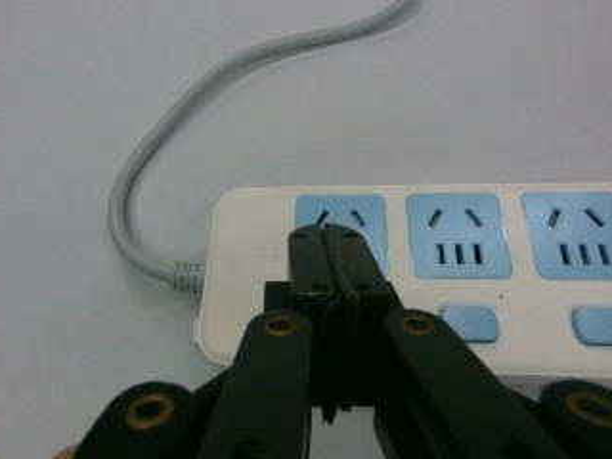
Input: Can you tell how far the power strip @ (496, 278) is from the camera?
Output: 14.5 centimeters
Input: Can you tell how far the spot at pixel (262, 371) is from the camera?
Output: 6.1 centimeters
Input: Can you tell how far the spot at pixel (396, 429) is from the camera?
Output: 7.0 centimeters
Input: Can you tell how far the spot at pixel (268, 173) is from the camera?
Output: 20.7 centimeters
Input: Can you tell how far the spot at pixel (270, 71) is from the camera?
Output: 23.6 centimeters
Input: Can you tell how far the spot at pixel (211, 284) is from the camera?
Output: 15.2 centimeters
